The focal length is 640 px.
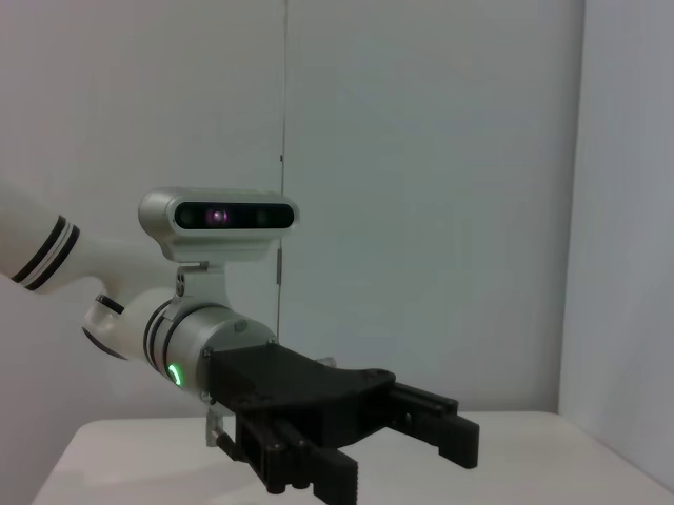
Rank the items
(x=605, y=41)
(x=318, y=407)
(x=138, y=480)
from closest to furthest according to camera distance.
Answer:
(x=318, y=407)
(x=138, y=480)
(x=605, y=41)

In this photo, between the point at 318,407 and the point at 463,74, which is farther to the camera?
the point at 463,74

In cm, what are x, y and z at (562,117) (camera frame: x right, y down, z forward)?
(27.3, -17.2, 80.0)

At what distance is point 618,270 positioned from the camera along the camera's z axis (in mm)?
722

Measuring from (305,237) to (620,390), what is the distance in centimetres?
39.5

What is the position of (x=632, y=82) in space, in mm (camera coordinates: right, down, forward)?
(314, -188, 703)

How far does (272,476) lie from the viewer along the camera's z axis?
0.719 ft

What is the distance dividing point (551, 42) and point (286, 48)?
1.065ft

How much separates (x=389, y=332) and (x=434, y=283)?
0.084 metres

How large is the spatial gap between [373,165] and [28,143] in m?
0.378

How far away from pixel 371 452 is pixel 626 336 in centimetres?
30.8

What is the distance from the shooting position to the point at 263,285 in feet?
2.470

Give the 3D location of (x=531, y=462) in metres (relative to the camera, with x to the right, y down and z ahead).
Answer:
(0.200, 0.222, 0.685)

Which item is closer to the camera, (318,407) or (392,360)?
(318,407)

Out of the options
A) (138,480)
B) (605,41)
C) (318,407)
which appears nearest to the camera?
(318,407)

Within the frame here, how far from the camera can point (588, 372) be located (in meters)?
0.776

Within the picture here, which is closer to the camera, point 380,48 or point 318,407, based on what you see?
point 318,407

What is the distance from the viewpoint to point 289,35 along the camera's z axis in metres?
0.724

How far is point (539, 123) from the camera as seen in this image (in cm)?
79.6

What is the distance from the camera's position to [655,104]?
2.195 feet

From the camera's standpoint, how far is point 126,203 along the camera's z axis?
71.2 centimetres

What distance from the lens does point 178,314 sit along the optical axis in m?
0.345

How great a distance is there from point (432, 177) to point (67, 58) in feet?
1.402
